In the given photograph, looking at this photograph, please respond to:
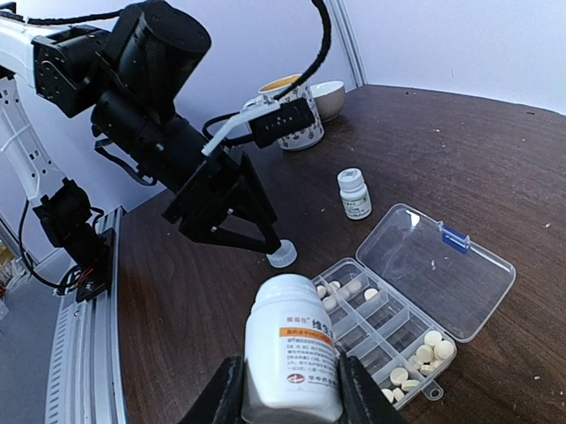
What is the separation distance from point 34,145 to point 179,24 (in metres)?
0.332

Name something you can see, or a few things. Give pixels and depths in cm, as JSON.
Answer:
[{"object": "white labelled bottle", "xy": [292, 353], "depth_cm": 8.2}]

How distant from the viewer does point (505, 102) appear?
42.5cm

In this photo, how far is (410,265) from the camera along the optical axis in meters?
0.246

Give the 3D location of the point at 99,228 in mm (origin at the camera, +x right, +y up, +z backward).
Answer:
(-423, -42, -587)

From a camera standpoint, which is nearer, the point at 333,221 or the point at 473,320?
the point at 473,320

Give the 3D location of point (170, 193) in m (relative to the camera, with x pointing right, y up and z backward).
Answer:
(-0.241, 0.035, -0.588)

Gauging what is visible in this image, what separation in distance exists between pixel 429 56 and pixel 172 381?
72.9cm

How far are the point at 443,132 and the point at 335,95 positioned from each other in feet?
0.759

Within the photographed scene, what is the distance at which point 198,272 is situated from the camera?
0.341 meters

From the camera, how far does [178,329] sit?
0.900 ft

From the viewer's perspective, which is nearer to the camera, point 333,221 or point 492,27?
point 333,221

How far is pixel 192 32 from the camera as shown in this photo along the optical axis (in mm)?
184

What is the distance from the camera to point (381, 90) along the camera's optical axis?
67.1 cm

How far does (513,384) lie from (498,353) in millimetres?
26

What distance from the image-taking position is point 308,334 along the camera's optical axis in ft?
0.294

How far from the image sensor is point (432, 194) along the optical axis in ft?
1.012

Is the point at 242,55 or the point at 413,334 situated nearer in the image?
the point at 413,334
